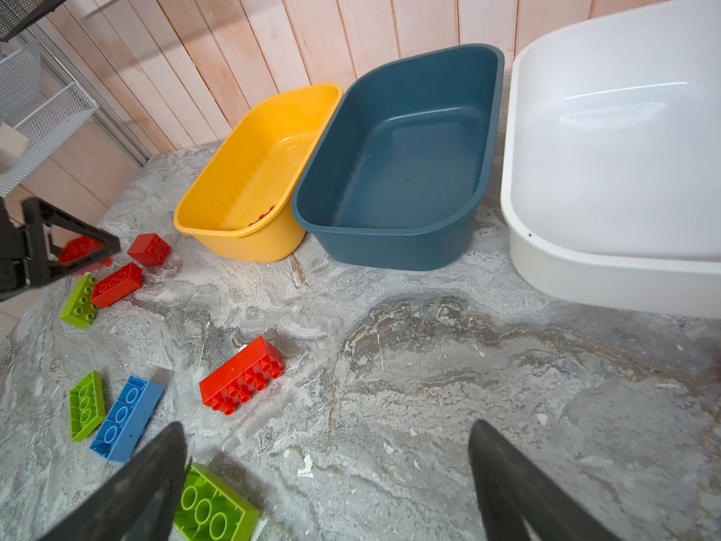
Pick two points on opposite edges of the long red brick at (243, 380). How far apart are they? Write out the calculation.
Physical span ~ 3.7 cm
Opposite edges: (228, 361), (253, 393)
Apparent span = sqrt((253 - 228)**2 + (393 - 361)**2) = 41 px
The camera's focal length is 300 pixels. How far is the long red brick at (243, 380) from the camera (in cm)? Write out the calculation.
Distance = focal length * physical span / apparent span = 300 * 3.7 / 41 = 27.1 cm
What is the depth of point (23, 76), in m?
0.522
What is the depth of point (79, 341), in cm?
42.2
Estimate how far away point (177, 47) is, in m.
0.533
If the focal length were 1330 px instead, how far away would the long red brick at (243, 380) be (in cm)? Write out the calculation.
Distance = focal length * physical span / apparent span = 1330 * 3.7 / 41 = 120.0 cm
